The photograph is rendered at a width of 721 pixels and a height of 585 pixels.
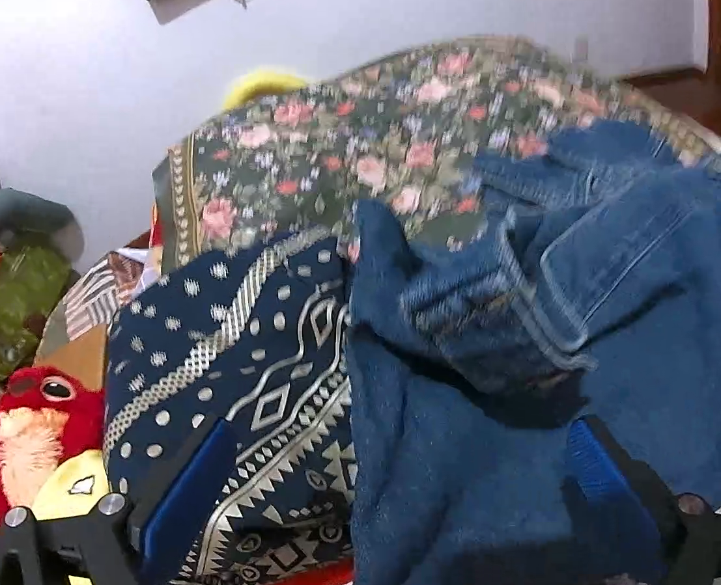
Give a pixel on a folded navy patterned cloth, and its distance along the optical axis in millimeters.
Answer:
(243, 355), 190 millimeters

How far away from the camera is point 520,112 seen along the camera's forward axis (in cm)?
41.0

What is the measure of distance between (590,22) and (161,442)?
6.074ft

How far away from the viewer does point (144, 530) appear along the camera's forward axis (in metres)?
0.060

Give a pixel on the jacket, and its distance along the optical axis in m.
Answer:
(628, 341), 0.175 m

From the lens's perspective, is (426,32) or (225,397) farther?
(426,32)

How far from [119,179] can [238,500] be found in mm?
1455

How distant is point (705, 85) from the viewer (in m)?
1.275

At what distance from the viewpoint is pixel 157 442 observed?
150 millimetres

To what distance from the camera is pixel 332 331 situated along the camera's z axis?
0.193m

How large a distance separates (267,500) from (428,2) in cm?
142.4

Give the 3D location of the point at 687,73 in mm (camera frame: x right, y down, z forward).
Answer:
(1688, -1212, 1336)

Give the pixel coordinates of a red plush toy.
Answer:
(30, 426)

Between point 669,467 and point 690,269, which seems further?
point 690,269

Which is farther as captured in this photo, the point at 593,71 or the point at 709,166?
the point at 593,71

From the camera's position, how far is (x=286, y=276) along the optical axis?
0.219 meters

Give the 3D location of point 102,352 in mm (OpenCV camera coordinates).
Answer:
(-464, 101, 600)

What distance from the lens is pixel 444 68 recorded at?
0.539 meters

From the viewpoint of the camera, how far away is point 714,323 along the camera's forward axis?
157 mm

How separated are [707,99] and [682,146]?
1.697 meters
